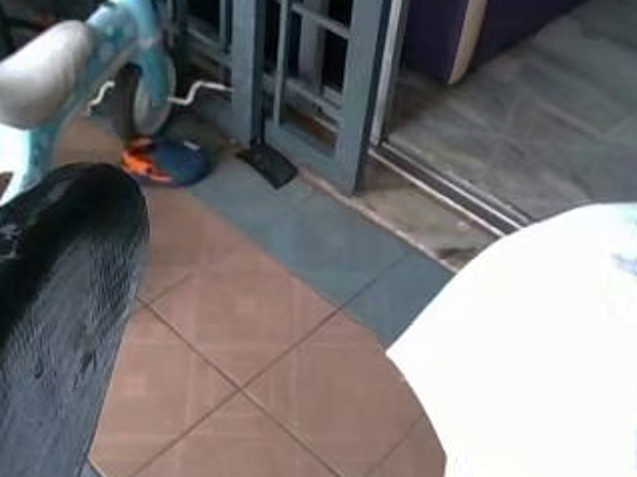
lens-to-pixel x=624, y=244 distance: 35.3 centimetres
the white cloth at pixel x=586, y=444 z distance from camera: 30.4 centimetres
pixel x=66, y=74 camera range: 107.2 centimetres
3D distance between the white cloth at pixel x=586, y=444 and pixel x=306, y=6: 96.0 centimetres
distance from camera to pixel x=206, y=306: 112.1 centimetres
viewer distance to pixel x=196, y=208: 124.7 centimetres
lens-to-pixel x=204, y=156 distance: 128.2 centimetres
